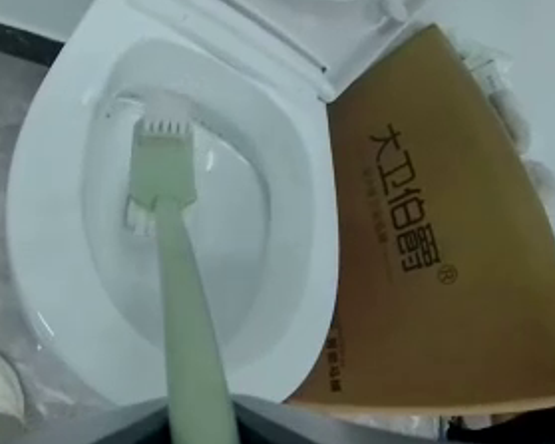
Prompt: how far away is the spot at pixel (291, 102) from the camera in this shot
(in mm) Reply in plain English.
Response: Along the camera's viewing axis, the spot at pixel (291, 102) is 437mm out.

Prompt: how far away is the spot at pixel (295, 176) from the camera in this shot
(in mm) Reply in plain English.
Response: Along the camera's viewing axis, the spot at pixel (295, 176) is 412mm out.

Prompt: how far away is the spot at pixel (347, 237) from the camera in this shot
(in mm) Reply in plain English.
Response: Along the camera's viewing axis, the spot at pixel (347, 237) is 706mm out.

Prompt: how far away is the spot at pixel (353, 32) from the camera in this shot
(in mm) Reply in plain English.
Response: Along the camera's viewing axis, the spot at pixel (353, 32) is 436mm out.

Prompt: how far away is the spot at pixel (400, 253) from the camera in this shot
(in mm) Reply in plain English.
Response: Along the camera's viewing axis, the spot at pixel (400, 253) is 601mm out.

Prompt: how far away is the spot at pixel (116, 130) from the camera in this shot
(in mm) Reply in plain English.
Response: Along the camera's viewing axis, the spot at pixel (116, 130) is 377mm out.

